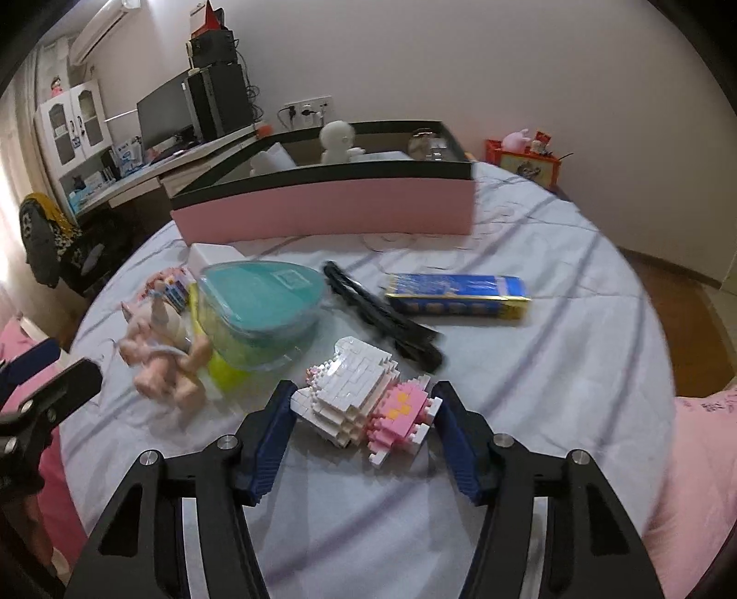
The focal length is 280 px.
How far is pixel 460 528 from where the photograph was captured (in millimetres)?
76

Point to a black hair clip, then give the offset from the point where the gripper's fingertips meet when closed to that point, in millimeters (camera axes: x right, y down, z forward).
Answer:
[382,318], offset (9, -35, 13)

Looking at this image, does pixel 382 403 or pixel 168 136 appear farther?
pixel 168 136

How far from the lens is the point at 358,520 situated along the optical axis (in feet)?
0.276

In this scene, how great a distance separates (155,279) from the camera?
176 mm

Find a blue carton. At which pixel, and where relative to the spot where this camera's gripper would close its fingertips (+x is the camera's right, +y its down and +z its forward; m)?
(456, 295), offset (0.048, -0.047, 0.015)

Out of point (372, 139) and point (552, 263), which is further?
point (372, 139)

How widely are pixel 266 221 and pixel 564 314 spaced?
234mm

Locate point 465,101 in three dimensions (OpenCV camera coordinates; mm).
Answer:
(466, -973, 960)

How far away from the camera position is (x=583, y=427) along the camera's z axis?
0.092 m

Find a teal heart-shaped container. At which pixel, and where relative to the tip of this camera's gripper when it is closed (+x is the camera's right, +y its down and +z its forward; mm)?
(262, 300), offset (-46, -43, -7)

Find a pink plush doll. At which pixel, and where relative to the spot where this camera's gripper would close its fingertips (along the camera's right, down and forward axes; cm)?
[161,355], offset (-10.1, -1.7, -1.5)

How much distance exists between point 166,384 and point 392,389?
105 mm

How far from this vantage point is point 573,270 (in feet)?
0.537

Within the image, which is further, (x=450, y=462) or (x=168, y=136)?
(x=168, y=136)

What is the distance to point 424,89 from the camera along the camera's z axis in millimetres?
959

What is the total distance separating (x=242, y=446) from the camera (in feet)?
0.236

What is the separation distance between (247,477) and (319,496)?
0.135 feet

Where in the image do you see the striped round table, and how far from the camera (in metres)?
(529, 392), 0.111 metres

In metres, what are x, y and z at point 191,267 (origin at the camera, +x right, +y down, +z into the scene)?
(-0.124, -0.034, 0.178)

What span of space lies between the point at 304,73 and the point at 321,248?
4.474 feet

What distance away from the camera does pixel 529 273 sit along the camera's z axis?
166mm
